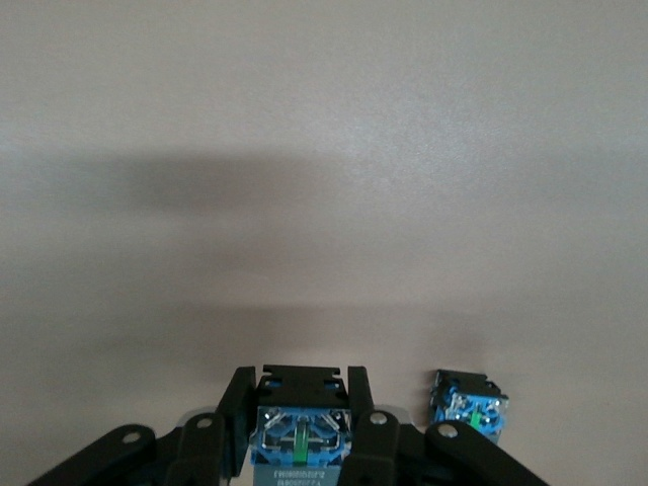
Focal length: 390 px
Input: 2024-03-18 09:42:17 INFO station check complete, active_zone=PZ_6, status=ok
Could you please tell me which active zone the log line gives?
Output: PZ_6
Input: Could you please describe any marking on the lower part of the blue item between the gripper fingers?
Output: It has a line of small, pale lettering that is hard to read.
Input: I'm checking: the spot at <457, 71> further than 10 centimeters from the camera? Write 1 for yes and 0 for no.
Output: 1
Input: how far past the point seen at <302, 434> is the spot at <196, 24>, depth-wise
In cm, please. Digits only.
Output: 5.8
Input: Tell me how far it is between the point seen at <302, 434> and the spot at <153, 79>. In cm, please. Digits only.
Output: 18.3
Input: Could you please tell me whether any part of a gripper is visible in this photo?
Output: Yes, it is.
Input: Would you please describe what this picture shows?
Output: Black gripper fingers are at the bottom of the view around a small black and clear blue part, with a similar part to the right, against a plain greyish surface with soft shadows.
